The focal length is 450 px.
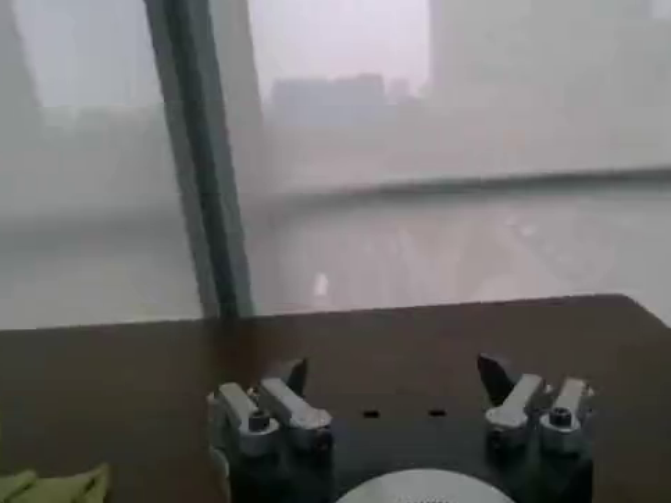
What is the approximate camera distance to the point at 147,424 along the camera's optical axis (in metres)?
0.441

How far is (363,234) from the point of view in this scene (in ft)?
2.694

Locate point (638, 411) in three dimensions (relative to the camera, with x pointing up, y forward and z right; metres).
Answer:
(-0.146, 0.384, 0.275)

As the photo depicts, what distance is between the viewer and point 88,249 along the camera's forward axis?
0.864 m

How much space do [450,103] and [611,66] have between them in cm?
26.0

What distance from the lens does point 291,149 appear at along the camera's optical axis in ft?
2.585

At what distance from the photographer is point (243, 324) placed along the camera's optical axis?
64.0cm

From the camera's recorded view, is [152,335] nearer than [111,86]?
Yes

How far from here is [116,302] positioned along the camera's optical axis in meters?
0.891

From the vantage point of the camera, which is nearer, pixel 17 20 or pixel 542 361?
pixel 542 361

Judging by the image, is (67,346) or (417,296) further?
(417,296)

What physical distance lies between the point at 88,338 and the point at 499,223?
66.6 centimetres

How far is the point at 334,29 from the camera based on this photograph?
28.55 inches

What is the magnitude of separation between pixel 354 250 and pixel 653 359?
0.497 m

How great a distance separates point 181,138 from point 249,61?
171 millimetres

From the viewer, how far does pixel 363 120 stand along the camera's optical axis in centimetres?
76.1

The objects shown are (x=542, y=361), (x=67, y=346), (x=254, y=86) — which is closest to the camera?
(x=542, y=361)

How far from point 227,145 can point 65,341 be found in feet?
1.263

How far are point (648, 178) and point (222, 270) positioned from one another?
0.766 m

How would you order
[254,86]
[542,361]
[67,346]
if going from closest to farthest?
1. [542,361]
2. [67,346]
3. [254,86]

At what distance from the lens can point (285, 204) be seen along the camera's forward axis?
81.8 centimetres

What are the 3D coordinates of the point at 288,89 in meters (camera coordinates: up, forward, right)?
(0.267, 0.760, -0.076)

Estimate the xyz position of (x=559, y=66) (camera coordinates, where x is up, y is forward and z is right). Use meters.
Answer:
(0.297, 0.698, 0.359)
